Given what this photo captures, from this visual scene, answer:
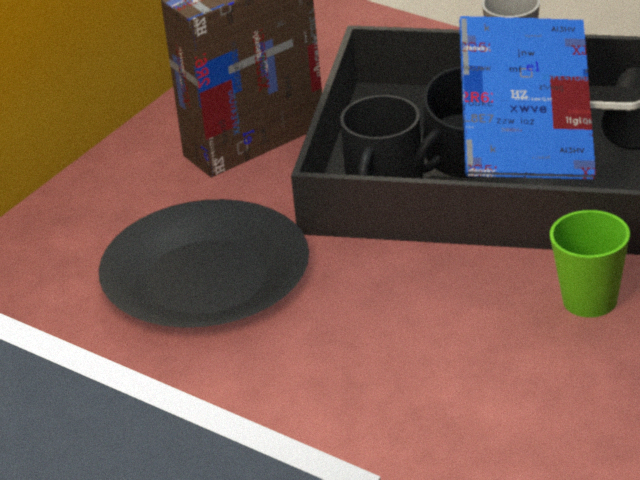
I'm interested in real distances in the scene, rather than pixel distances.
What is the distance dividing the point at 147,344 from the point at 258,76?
0.357 metres

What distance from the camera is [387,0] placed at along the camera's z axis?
12.888 feet

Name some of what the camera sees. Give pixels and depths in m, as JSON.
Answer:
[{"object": "book", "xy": [526, 98], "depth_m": 2.195}, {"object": "cup", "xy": [589, 260], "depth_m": 2.000}]

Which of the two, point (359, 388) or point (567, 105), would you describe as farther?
point (567, 105)

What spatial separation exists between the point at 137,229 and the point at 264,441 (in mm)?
872

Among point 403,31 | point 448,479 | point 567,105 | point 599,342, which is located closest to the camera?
point 448,479

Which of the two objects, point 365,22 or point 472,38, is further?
point 365,22

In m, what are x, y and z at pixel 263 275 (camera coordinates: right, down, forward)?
(-0.058, 0.036, 2.146)

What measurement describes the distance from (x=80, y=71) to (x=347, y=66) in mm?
334

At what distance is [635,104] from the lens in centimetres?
218.4

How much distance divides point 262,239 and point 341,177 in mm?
110

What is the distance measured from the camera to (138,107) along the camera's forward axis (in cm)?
259.8

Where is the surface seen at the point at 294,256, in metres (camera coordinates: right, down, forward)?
(-0.026, 0.017, 2.145)

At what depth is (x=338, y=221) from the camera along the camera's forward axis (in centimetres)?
218.3

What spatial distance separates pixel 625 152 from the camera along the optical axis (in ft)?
7.454

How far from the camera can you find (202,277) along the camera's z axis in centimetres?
215.1

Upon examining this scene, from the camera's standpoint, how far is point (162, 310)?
210.8cm

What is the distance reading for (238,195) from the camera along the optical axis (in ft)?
7.450
